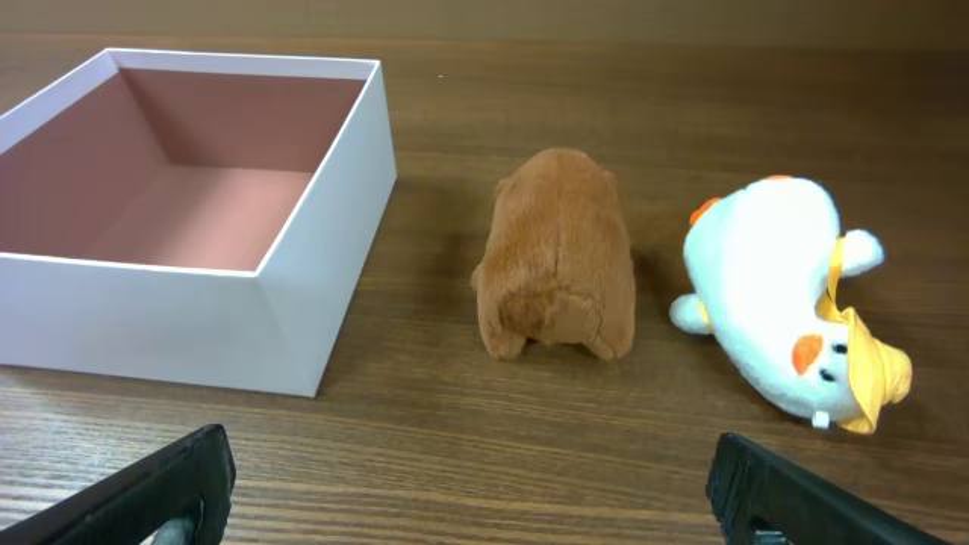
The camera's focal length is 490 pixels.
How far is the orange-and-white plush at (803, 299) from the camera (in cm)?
24.2
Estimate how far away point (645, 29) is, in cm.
54.9
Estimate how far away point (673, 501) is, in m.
0.214
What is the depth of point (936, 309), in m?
0.289
